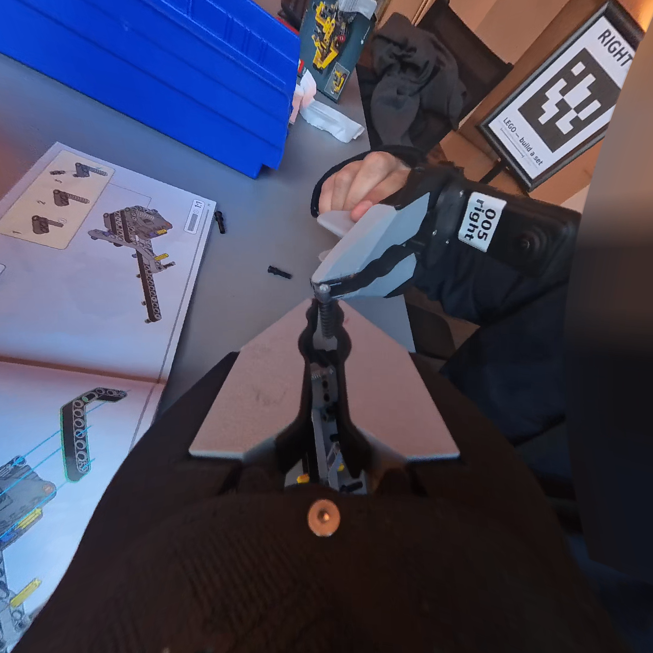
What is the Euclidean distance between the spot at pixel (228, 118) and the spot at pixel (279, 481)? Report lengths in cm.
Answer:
about 33.5 cm
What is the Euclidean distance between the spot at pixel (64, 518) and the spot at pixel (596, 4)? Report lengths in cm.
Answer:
about 628.6 cm
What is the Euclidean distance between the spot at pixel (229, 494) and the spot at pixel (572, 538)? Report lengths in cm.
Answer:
about 30.0 cm
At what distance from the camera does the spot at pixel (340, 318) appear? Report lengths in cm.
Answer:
about 11.7 cm
